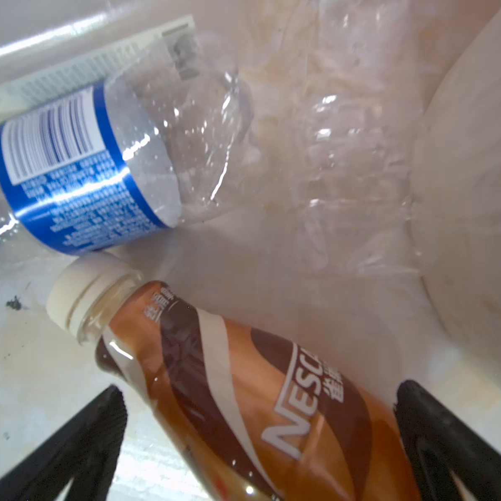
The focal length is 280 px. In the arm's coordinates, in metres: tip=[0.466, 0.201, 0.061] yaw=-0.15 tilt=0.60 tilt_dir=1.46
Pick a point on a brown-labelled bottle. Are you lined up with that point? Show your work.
Brown-labelled bottle: pixel (218, 369)
Spot straight below the gripper: (256, 398)
Gap right in the image ≈ -0.012 m
Gap up in the image ≈ 0.011 m
Image right, in the arm's axes = (cos(yaw), sin(yaw)) = (cos(-0.15), sin(-0.15)) = (0.989, -0.149)
Image up, in the arm's axes = (-sin(yaw), cos(yaw)) = (0.149, 0.989)
Move = gap right × image right + gap up × image up = -0.012 × (0.989, -0.149) + 0.011 × (0.149, 0.989) = (-0.010, 0.013) m
Goal = tip + move = (0.466, 0.201) + (-0.010, 0.013) = (0.456, 0.214) m
Distance to move = √((-0.010)² + 0.013²) = 0.016 m
Lined up (within 0.02 m)? 0.016 < 0.02, so yes
